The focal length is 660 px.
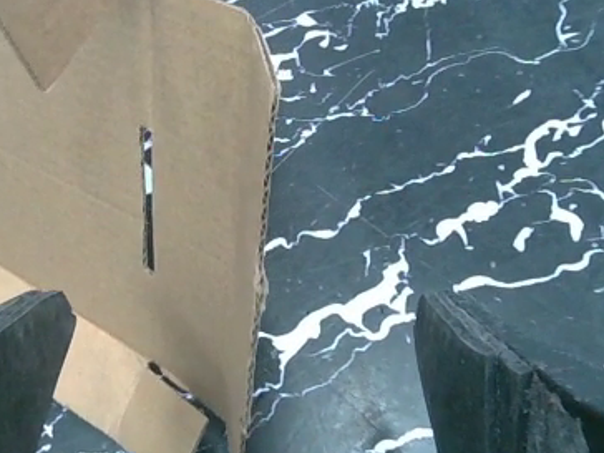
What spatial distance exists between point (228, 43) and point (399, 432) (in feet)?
0.524

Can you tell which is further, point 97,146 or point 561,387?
point 97,146

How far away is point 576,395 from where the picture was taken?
8.6cm

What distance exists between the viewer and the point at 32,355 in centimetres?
12.5

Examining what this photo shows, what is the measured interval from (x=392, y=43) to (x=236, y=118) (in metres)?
0.184

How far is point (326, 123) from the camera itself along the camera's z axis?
0.969ft

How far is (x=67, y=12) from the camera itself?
127mm

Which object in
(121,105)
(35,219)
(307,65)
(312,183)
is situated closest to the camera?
(121,105)

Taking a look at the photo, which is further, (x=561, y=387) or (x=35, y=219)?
(x=35, y=219)

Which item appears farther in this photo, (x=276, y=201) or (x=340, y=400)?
(x=276, y=201)

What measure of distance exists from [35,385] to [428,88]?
0.226m

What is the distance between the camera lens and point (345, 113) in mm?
297

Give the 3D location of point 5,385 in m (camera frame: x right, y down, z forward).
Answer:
(-0.052, 0.028, 0.112)

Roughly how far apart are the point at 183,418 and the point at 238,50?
13.4 centimetres

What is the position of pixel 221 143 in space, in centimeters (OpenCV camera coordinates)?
(-1.9, -2.0, 15.6)

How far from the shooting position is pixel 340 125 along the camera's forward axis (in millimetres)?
295

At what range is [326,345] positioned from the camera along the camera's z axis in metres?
0.253

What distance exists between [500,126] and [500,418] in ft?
0.700

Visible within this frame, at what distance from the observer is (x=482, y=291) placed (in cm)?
26.0

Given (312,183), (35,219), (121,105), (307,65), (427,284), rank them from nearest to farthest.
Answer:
(121,105) < (35,219) < (427,284) < (312,183) < (307,65)

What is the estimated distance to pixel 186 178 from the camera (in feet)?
0.565

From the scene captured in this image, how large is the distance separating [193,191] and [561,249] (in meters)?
0.162

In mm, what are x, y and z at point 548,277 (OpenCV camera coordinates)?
(97, 20, 260)
